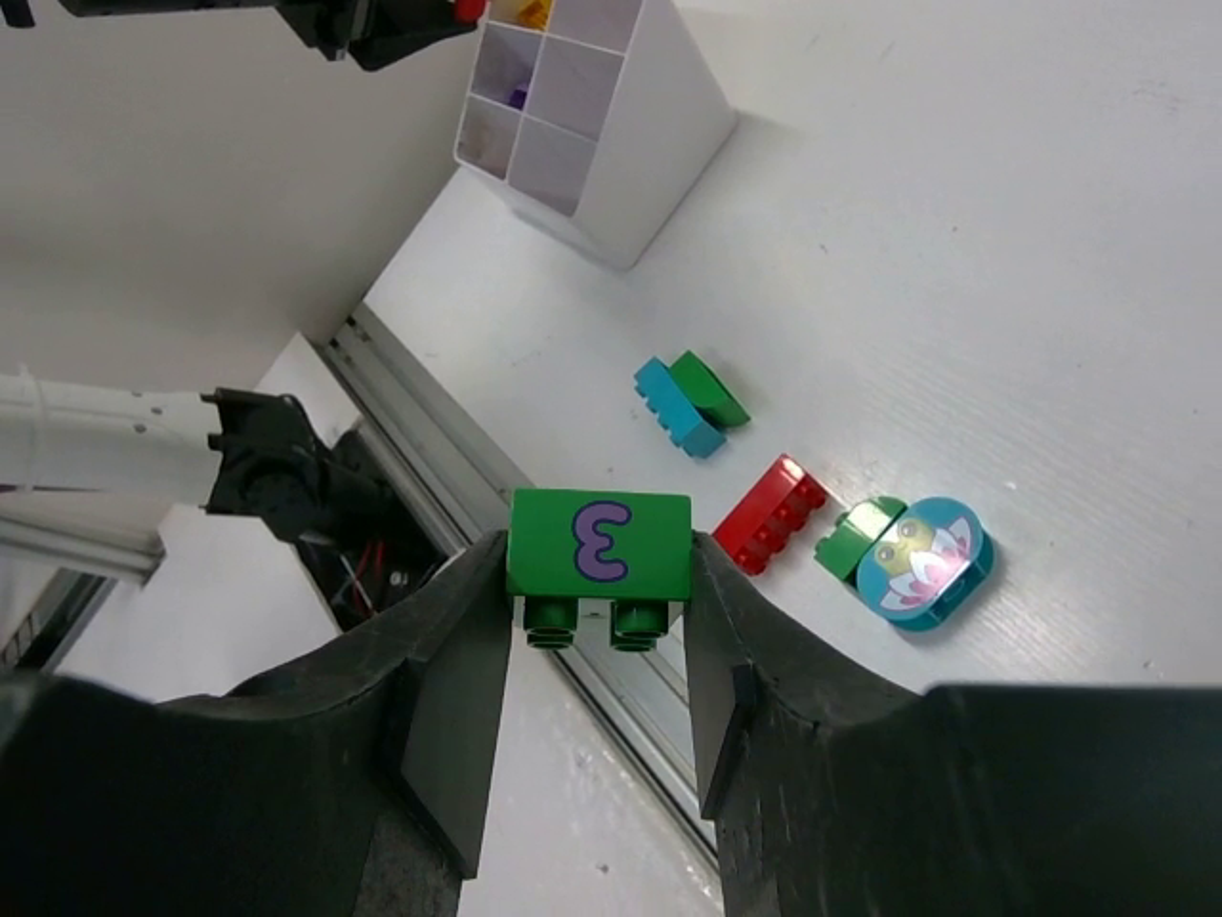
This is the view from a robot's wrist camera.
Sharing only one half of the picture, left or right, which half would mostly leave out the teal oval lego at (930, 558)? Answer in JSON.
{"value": "left"}

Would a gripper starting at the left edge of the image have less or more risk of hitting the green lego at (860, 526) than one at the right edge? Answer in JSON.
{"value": "less"}

